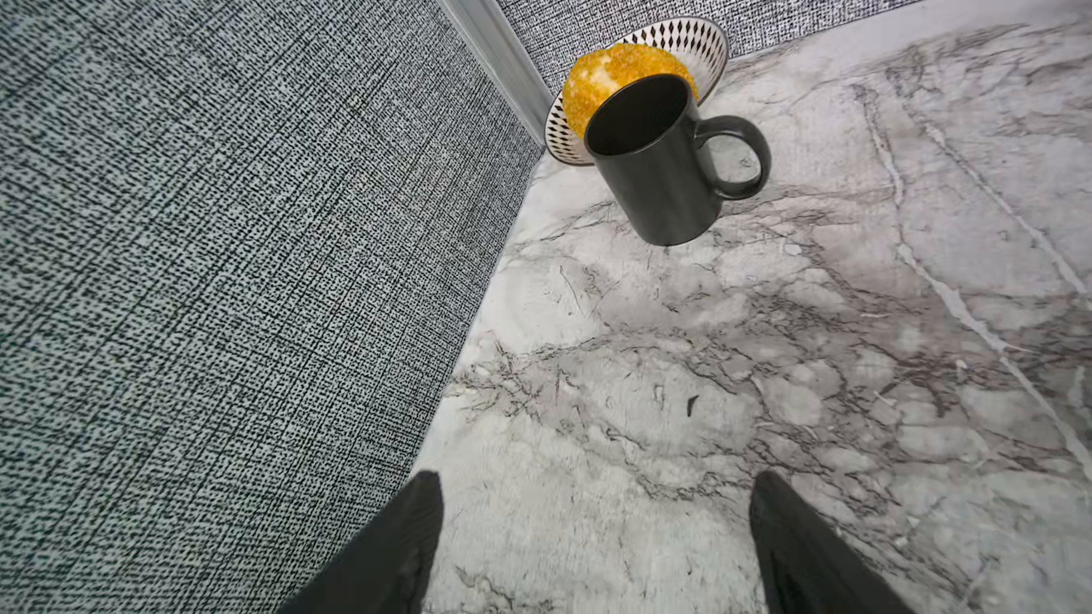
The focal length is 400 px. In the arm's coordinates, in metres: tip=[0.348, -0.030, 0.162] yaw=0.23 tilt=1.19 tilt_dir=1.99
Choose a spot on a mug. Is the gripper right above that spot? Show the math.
Mug: pixel (660, 187)
Where the gripper would land: (723, 552)
Offset right in the image ≈ 0.011 m (measured parallel to the ground, though from here the point appears left of the landing spot)
Offset up in the image ≈ 0.196 m
Image right, in the arm's axes = (cos(yaw), sin(yaw)) = (cos(0.23), sin(0.23)) = (0.974, 0.228)
Image up, in the arm's axes = (-sin(yaw), cos(yaw)) = (-0.228, 0.974)
Move = offset right × image right + offset up × image up = 0.011 × (0.974, 0.228) + 0.196 × (-0.228, 0.974) = (-0.034, 0.193) m
Target = tip + move = (0.348, -0.030) + (-0.034, 0.193) = (0.314, 0.163) m
Length of the move = √((-0.034)² + 0.193²) = 0.196 m
Lined up (within 0.02 m)? 0.196 ≥ 0.02, so no
